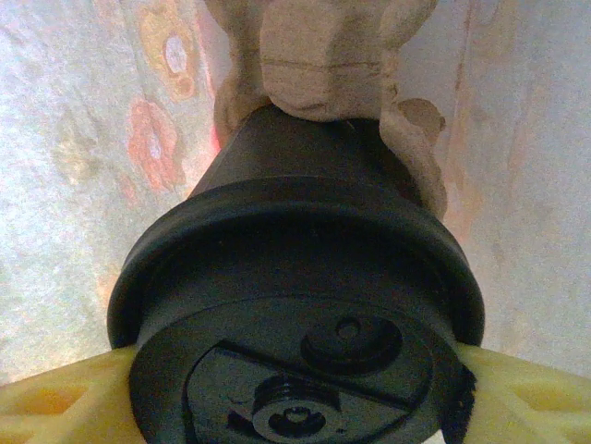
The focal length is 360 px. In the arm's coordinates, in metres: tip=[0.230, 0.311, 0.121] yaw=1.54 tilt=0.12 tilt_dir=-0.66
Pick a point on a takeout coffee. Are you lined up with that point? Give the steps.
Takeout coffee: at (295, 277)
Spot straight below the gripper: (297, 360)
Gap right in the picture ≈ 0.001 m
Gap up in the picture ≈ 0.038 m
Picture right, in the arm's axes = (cos(yaw), sin(yaw)) = (cos(1.54), sin(1.54)) = (0.031, 1.000)
Picture up, in the arm's axes = (-sin(yaw), cos(yaw)) = (-1.000, 0.031)
Move = gap right · picture right + gap up · picture up = 0.001 · (0.031, 1.000) + 0.038 · (-1.000, 0.031) = (-0.038, 0.002) m
New position = tip + move = (0.230, 0.311) + (-0.038, 0.002) = (0.192, 0.313) m
Distance to move = √((-0.038)² + 0.002²) = 0.038 m
Lined up (within 0.02 m)? 0.038 ≥ 0.02, so no
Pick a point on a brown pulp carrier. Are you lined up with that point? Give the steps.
Brown pulp carrier: at (323, 55)
Spot straight below the gripper: (297, 360)
Gap right in the picture ≈ 0.006 m
Gap up in the picture ≈ 0.064 m
Picture right, in the arm's axes = (cos(yaw), sin(yaw)) = (cos(1.54), sin(1.54)) = (0.031, 1.000)
Picture up, in the arm's axes = (-sin(yaw), cos(yaw)) = (-1.000, 0.031)
Move = gap right · picture right + gap up · picture up = 0.006 · (0.031, 1.000) + 0.064 · (-1.000, 0.031) = (-0.064, 0.008) m
New position = tip + move = (0.230, 0.311) + (-0.064, 0.008) = (0.166, 0.319) m
Distance to move = √((-0.064)² + 0.008²) = 0.064 m
Lined up (within 0.02 m)? 0.064 ≥ 0.02, so no
